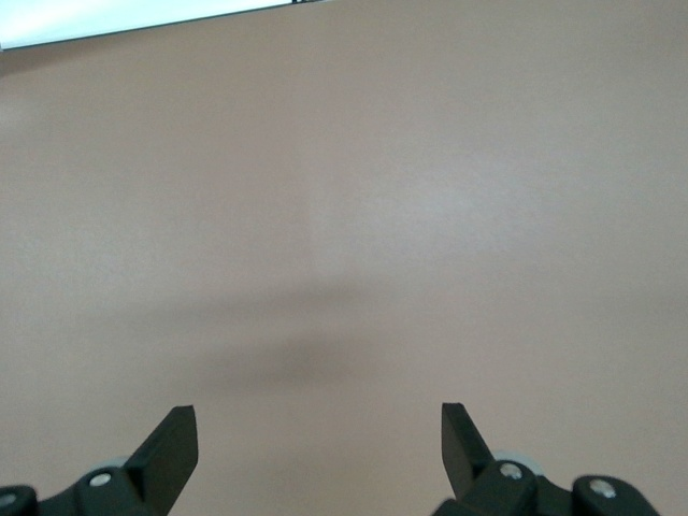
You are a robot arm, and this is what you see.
### What distance separates the surface at 456,86 from the camera? No need to be exact.
51 cm

### Compute the depth of the surface at 423,335 in camera coordinates. No need to be exact.
53 cm

### What's the distance to the surface at 49,271 from the camera position? No need to be exact.
57 cm

### Please report the distance between the lens and the surface at 118,140. No need to be exact.
55 cm

